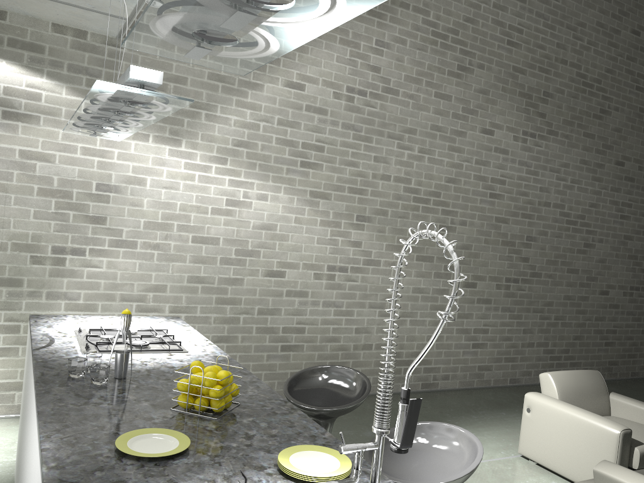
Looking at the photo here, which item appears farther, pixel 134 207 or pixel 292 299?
pixel 292 299

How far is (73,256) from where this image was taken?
436 centimetres

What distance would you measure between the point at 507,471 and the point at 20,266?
13.1 feet

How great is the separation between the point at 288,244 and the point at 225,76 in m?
1.60

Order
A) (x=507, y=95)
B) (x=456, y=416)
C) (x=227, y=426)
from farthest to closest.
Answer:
(x=507, y=95) > (x=456, y=416) > (x=227, y=426)

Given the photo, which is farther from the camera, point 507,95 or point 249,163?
point 507,95

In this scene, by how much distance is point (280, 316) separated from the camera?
17.2 ft

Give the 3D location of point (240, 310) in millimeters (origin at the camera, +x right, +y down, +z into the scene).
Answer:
(-738, 624, 5053)

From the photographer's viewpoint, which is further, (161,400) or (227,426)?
(161,400)

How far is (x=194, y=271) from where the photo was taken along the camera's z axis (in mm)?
4826

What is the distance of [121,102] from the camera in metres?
1.91

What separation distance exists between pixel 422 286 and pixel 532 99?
2649 mm

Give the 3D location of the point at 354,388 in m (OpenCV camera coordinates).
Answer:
(0.17, 0.79, 2.98)

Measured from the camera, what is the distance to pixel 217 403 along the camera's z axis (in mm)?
1983

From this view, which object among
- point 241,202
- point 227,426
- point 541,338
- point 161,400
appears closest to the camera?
point 227,426

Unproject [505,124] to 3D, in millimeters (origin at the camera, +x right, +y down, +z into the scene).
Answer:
(2124, -1354, 6439)

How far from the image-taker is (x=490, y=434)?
4983 millimetres

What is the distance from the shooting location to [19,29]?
160 inches

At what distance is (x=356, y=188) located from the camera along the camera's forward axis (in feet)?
18.2

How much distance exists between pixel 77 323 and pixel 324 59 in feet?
10.9

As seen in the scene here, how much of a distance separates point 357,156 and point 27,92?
290 cm

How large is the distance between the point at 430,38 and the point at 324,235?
2384mm

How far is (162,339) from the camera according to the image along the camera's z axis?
2.92 meters
